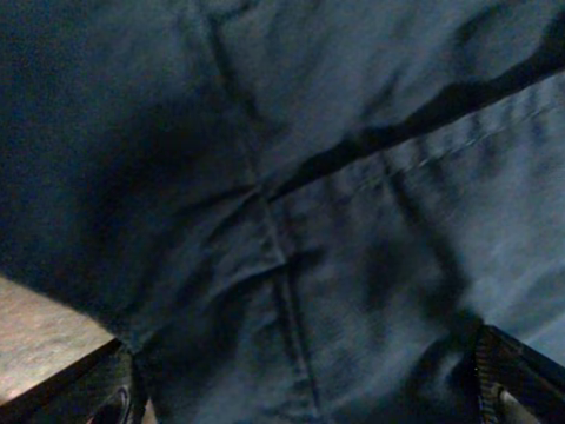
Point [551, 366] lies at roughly 6.6 cm from the camera.
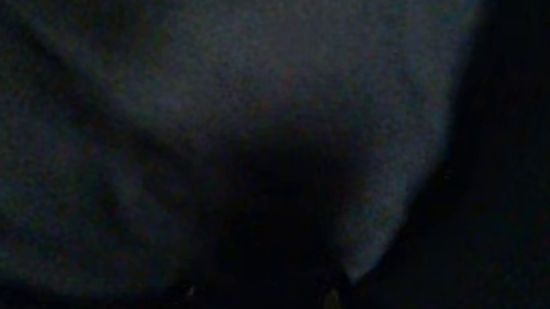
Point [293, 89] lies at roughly 10.5 cm from the camera.
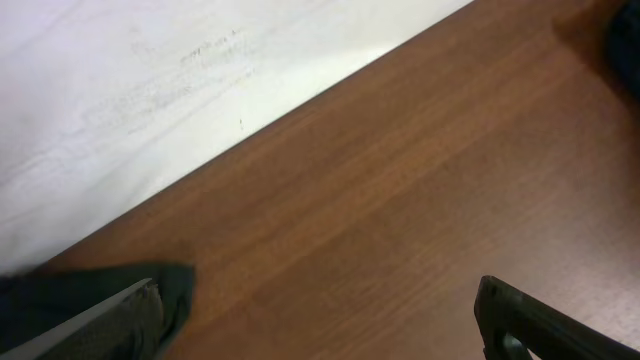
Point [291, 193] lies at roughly 35.3 cm from the camera.
